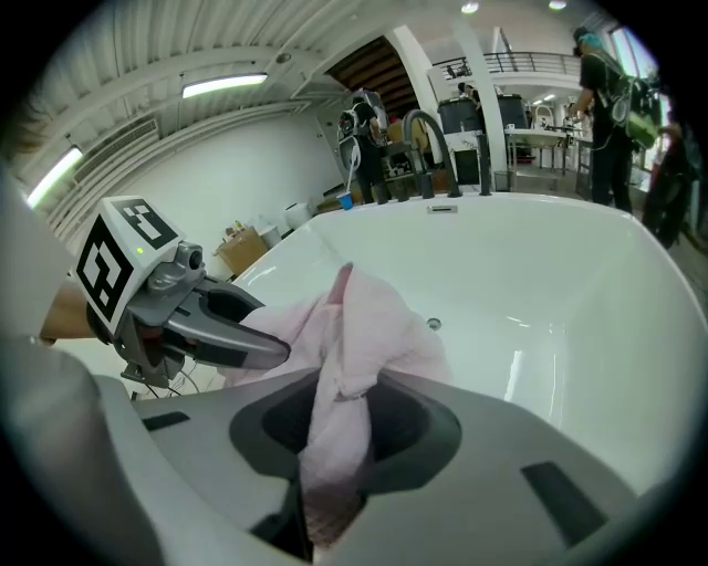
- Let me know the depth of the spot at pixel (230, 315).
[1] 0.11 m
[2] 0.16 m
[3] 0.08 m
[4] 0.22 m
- 2
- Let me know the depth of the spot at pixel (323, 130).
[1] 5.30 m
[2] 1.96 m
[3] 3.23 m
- 3
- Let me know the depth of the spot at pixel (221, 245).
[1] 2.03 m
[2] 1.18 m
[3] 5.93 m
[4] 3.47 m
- 1
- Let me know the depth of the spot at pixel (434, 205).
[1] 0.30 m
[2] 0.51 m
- 2
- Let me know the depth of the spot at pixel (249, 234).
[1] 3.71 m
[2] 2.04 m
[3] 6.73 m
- 2
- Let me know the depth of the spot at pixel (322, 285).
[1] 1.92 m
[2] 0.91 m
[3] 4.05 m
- 2
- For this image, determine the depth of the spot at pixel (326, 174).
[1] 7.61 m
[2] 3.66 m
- 2
